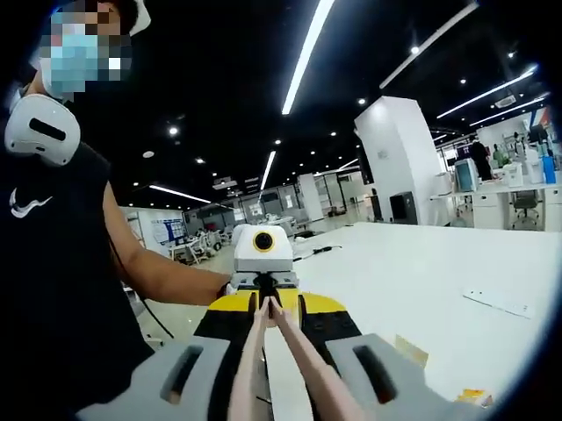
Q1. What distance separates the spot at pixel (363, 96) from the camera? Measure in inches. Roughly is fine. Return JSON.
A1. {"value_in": 103}

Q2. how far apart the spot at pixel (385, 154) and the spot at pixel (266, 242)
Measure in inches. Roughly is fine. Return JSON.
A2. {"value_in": 130}

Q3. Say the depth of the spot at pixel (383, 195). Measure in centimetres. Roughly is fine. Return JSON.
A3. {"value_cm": 306}

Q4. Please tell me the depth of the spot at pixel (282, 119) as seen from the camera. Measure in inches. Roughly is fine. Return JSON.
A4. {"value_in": 124}

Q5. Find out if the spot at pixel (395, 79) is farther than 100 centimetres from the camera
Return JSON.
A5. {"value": true}

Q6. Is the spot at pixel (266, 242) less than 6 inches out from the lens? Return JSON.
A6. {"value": false}

